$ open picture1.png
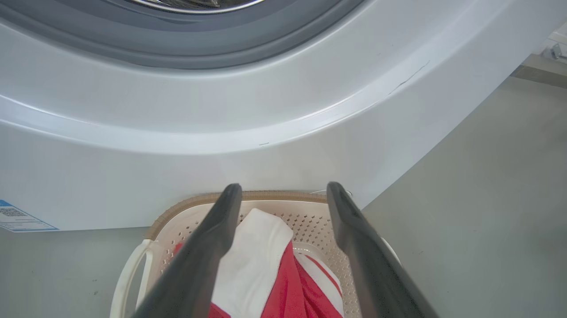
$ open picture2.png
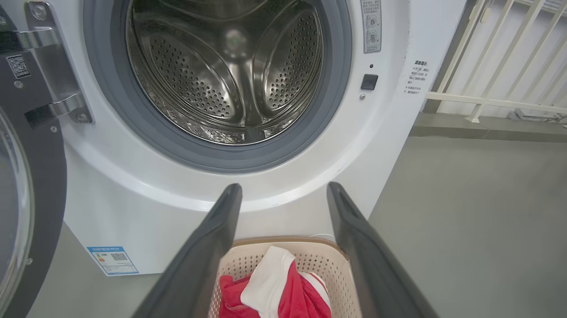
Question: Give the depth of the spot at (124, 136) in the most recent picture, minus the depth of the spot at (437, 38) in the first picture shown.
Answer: 145mm

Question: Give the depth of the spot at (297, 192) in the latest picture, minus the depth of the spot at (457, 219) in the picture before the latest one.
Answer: -104mm

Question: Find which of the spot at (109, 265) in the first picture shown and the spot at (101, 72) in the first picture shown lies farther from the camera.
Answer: The spot at (109, 265) in the first picture shown

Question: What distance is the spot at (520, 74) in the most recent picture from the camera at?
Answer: About 1253mm

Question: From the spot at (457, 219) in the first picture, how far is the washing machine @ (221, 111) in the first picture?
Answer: About 619mm

